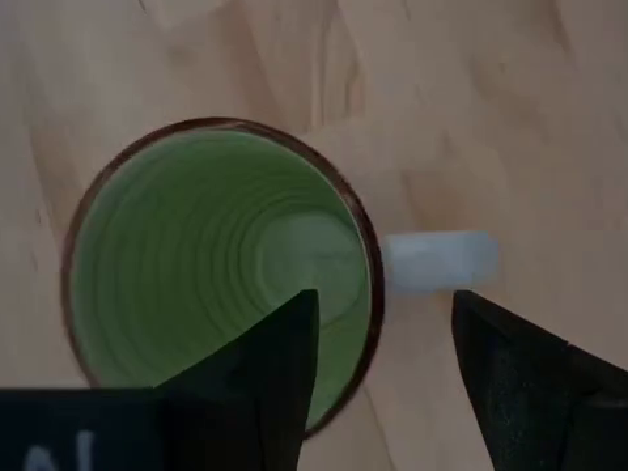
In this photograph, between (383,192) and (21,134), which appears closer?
(383,192)

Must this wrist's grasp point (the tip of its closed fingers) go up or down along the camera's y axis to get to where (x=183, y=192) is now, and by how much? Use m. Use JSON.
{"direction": "up", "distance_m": 0.034}

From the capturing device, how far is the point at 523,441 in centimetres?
6.9

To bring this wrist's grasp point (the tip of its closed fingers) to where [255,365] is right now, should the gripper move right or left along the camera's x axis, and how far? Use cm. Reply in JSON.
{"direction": "left", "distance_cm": 3.0}

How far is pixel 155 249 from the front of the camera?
0.15m

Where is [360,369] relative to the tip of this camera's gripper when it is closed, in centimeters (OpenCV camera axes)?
(-0.8, 1.6, 0.6)

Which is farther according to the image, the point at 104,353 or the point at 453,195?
the point at 453,195

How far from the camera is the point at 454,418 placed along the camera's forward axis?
19.9cm

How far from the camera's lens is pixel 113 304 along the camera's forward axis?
0.13 metres

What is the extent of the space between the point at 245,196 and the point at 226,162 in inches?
1.30

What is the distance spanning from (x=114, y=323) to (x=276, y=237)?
0.318 ft

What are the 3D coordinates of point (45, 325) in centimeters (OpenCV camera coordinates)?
(-15.2, 5.1, 25.4)

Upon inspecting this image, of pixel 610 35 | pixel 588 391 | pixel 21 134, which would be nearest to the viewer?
pixel 588 391

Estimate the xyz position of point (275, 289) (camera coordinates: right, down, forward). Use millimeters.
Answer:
(-19, 28, 218)

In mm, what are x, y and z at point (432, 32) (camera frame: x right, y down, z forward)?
(58, -100, 203)

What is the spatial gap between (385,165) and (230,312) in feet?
0.33

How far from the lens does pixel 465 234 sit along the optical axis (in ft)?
0.64

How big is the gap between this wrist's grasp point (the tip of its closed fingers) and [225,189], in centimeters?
8.4

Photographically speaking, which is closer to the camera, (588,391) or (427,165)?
(588,391)

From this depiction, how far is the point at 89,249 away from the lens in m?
0.13

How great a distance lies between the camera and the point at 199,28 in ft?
0.76

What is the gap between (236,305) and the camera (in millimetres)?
196

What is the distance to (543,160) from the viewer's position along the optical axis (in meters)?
0.19

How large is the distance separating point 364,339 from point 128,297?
3.01 inches

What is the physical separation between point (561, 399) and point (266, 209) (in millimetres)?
154

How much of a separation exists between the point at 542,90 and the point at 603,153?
4.1cm

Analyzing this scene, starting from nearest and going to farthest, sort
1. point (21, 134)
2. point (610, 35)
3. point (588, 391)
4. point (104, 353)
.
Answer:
point (588, 391) → point (104, 353) → point (610, 35) → point (21, 134)
